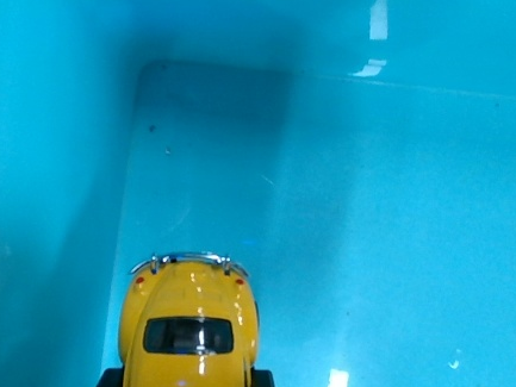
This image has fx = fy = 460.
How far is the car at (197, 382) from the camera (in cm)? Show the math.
Physical size: about 3.7 cm
Endpoints: (123, 382), (250, 383)
Size in the image = sqrt((250 - 123)^2 + (383 - 382)^2) = 127 px
Distance from the camera = focal length * physical size / size in the image = 460 * 3.7 / 127 = 13.4 cm
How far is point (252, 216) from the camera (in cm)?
20.0
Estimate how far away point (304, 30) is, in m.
0.165
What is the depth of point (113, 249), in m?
0.201
